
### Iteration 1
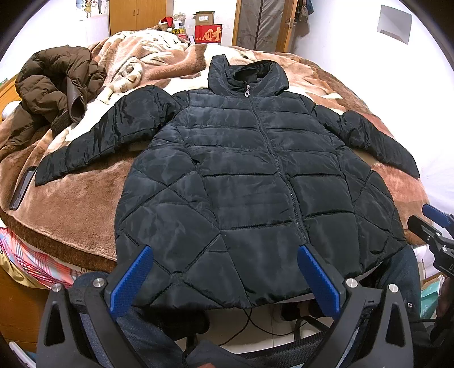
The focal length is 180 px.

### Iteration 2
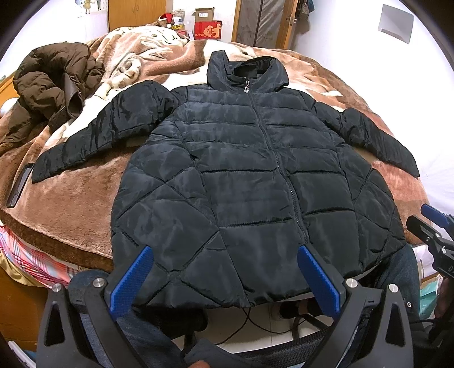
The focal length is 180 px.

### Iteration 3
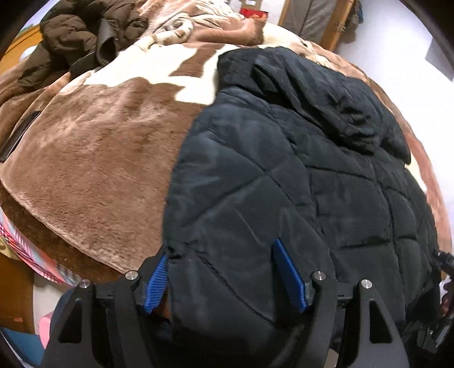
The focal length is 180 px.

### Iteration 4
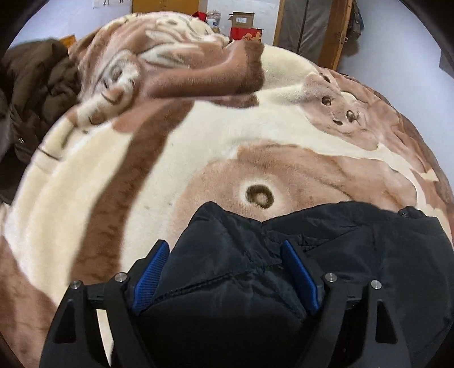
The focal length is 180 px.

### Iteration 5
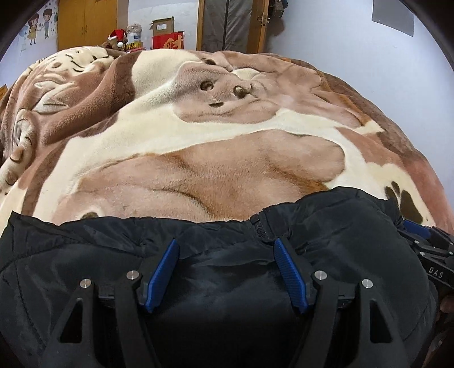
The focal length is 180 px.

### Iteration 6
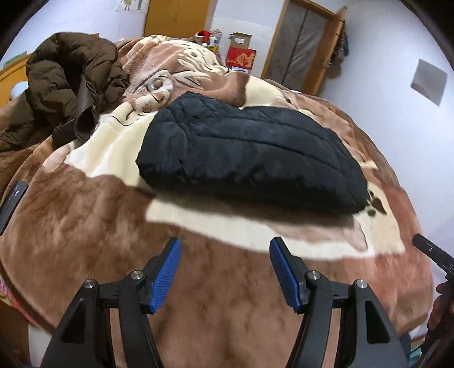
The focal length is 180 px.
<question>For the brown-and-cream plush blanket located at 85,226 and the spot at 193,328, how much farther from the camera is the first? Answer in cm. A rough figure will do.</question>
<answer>Approximately 6 cm</answer>
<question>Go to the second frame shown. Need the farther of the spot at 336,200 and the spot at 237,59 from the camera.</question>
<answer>The spot at 237,59</answer>
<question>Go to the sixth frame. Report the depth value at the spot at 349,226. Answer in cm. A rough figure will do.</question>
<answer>Approximately 35 cm</answer>
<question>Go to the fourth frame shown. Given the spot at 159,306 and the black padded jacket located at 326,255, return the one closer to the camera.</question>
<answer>The spot at 159,306</answer>
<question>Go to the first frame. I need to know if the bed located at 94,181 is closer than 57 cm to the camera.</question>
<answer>Yes</answer>
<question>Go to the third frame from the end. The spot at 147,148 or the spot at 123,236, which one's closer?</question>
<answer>The spot at 123,236</answer>
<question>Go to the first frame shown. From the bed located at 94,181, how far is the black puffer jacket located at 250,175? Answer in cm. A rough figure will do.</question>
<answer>Approximately 29 cm</answer>
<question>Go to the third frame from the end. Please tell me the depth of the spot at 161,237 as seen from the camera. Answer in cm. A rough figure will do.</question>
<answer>Approximately 15 cm</answer>
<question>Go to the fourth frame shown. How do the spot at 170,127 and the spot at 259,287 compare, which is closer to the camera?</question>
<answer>The spot at 259,287</answer>
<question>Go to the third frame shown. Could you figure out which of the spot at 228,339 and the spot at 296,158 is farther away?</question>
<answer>The spot at 296,158</answer>
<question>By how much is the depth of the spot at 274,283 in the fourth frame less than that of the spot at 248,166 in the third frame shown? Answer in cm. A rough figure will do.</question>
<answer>5 cm</answer>
